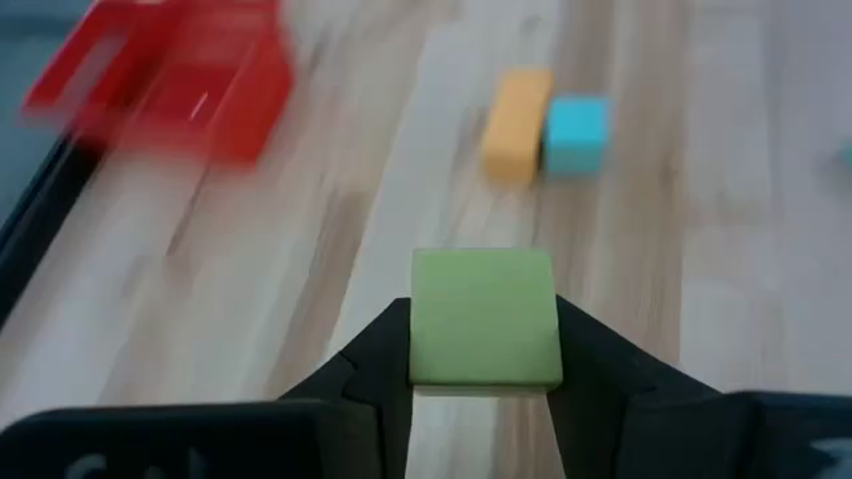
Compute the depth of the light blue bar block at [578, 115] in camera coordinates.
Around 23.2 centimeters.
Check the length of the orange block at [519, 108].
Around 6.6 centimeters.
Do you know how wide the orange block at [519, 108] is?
Around 3.0 centimeters.
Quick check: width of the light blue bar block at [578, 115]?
Around 3.2 centimeters.
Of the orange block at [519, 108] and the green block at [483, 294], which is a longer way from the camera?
The orange block.
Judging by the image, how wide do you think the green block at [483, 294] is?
Around 3.1 centimeters.
